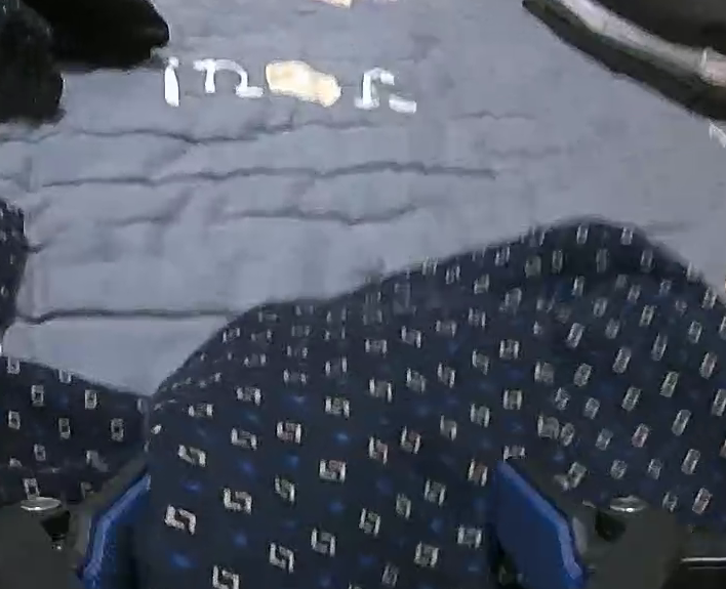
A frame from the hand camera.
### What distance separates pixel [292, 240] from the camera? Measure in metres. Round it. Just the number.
0.37

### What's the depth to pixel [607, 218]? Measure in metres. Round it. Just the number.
0.48

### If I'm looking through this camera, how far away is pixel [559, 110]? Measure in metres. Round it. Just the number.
0.63

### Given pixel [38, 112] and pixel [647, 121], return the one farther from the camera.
pixel [647, 121]

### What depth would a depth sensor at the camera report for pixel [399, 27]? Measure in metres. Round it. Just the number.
0.73

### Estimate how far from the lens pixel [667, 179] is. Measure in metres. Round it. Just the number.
0.57

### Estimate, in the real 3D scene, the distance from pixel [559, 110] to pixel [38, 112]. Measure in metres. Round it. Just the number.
0.42

